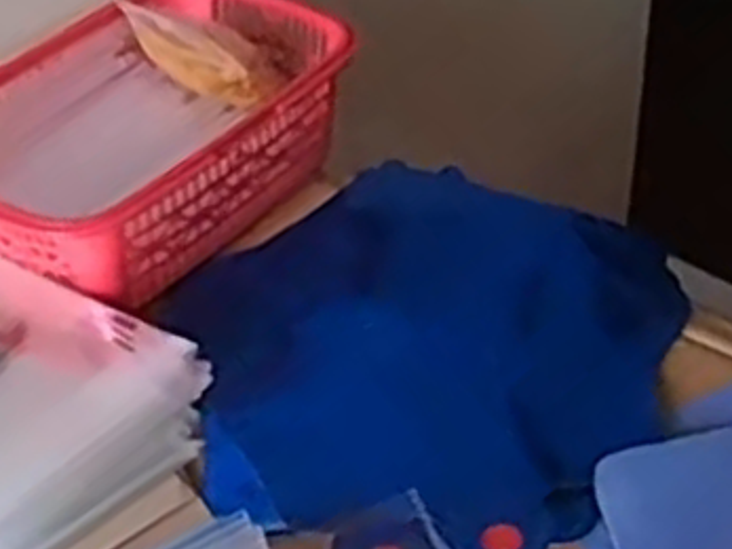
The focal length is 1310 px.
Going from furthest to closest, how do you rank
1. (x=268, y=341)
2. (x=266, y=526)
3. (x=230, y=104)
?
(x=230, y=104), (x=268, y=341), (x=266, y=526)

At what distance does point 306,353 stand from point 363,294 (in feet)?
0.159

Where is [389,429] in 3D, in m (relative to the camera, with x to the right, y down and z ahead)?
(0.010, 0.068, 0.571)

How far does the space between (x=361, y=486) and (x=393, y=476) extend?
0.046 ft

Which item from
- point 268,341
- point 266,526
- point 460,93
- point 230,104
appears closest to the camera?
point 266,526

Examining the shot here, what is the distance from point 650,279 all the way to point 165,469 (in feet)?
0.836

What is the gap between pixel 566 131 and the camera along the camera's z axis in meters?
1.639

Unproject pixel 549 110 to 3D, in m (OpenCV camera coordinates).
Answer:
(0.229, -0.204, 1.630)

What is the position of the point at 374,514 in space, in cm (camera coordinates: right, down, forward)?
(0.3, 9.7, 53.0)

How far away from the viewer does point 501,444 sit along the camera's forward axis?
56.0 centimetres

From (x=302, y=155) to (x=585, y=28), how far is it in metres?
0.916

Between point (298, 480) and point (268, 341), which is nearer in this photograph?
point (298, 480)

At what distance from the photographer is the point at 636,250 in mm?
667

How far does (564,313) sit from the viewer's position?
2.047 ft

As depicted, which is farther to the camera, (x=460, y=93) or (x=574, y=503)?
(x=460, y=93)

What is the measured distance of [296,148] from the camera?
2.254ft

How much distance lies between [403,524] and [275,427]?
0.289ft

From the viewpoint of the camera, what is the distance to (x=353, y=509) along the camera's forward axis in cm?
53.5

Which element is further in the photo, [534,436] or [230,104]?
[230,104]

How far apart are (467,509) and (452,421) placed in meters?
0.051

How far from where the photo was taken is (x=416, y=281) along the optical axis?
654mm

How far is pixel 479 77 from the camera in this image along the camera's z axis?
1632 millimetres

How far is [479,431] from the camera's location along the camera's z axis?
565mm
